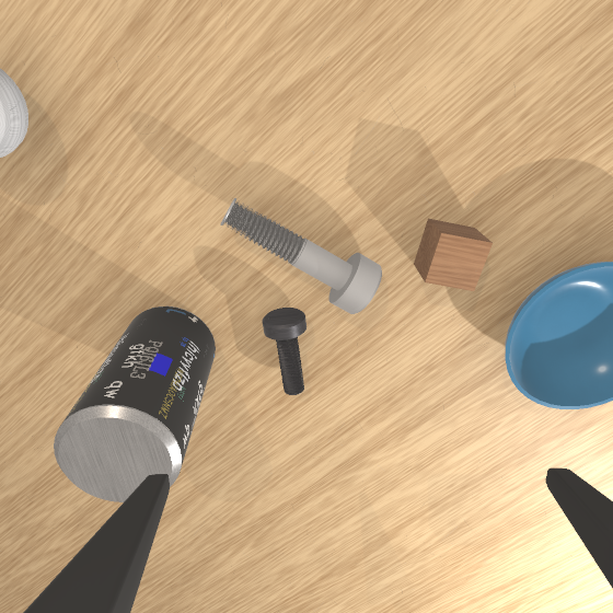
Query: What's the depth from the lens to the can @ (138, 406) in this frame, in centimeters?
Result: 24.0
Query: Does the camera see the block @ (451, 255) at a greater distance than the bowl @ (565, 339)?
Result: nope
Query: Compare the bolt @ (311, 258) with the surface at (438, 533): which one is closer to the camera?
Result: bolt @ (311, 258)
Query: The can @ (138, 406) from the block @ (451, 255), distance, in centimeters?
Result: 20.0
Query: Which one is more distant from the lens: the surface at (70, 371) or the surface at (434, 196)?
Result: surface at (70, 371)
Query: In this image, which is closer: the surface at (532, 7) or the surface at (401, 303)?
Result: surface at (532, 7)
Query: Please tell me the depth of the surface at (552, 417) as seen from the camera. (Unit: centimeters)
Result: 39.2
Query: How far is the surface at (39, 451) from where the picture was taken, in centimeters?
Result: 40.0
